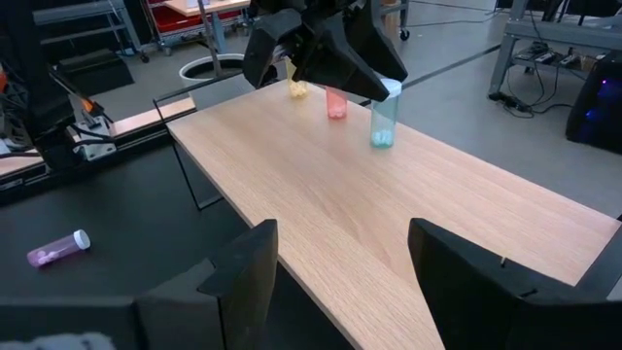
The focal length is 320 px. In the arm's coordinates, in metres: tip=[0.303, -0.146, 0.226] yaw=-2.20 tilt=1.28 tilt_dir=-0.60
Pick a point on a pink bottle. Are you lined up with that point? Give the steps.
Pink bottle: at (334, 102)
Going straight down, the gripper lands: below the image
Offset right in the image ≈ 0.007 m
Offset up in the image ≈ 0.254 m
Image right, in the arm's axes = (cos(yaw), sin(yaw)) = (cos(-2.20), sin(-2.20)) = (-0.589, -0.808)
Image up, in the arm's axes = (-sin(yaw), cos(yaw)) = (0.808, -0.589)
Move = offset right * image right + offset up * image up = 0.007 * (-0.589, -0.808) + 0.254 * (0.808, -0.589) = (0.201, -0.155) m
New position = tip + move = (0.303, -0.146) + (0.201, -0.155) = (0.504, -0.301) m
Distance to move = sqrt(0.201^2 + (-0.155)^2) = 0.254 m
Lined up (within 0.02 m)? 0.254 >= 0.02, so no
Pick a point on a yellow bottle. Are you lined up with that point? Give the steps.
Yellow bottle: at (298, 89)
Going straight down, the gripper lands: below the image
Offset right in the image ≈ -0.037 m
Offset up in the image ≈ 0.319 m
Image right, in the arm's axes = (cos(yaw), sin(yaw)) = (cos(-2.20), sin(-2.20)) = (-0.589, -0.808)
Image up, in the arm's axes = (-sin(yaw), cos(yaw)) = (0.808, -0.589)
Move = offset right * image right + offset up * image up = -0.037 * (-0.589, -0.808) + 0.319 * (0.808, -0.589) = (0.280, -0.158) m
New position = tip + move = (0.303, -0.146) + (0.280, -0.158) = (0.583, -0.304) m
Distance to move = sqrt(0.280^2 + (-0.158)^2) = 0.322 m
Lined up (within 0.02 m)? 0.322 >= 0.02, so no
